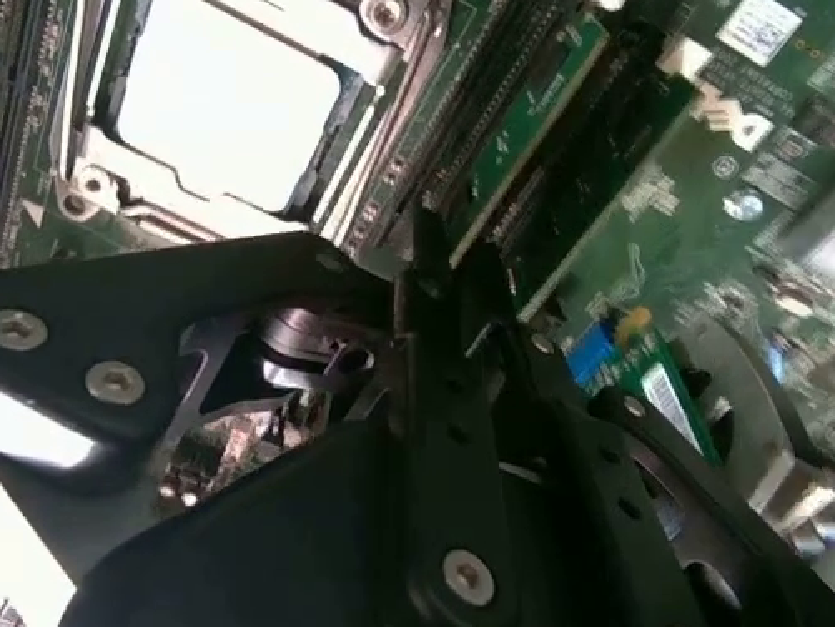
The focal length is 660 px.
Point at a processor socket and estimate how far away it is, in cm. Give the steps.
Pixel: (253, 64)
Endpoints: (74, 38), (412, 110)
Span in pixels = √((412 − 74)² + (110 − 38)²) = 346 px
Physical span ≈ 7.8 cm
Depth = focal length × physical span / span in pixels = 660 × 7.8 / 346 = 14.9 cm
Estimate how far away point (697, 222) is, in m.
0.167
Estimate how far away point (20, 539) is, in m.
0.068
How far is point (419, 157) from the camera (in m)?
0.161
